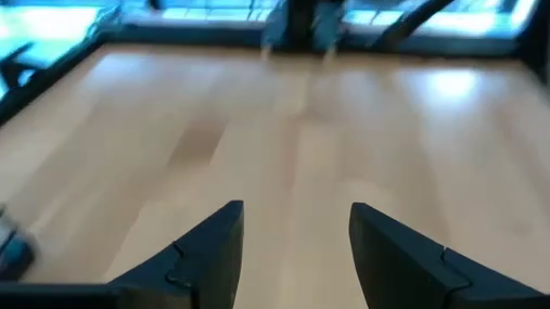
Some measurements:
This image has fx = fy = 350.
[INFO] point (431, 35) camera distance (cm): 60
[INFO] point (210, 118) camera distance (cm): 45
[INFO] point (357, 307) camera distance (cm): 26
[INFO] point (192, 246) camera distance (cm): 7
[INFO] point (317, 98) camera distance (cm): 49
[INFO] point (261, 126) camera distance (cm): 44
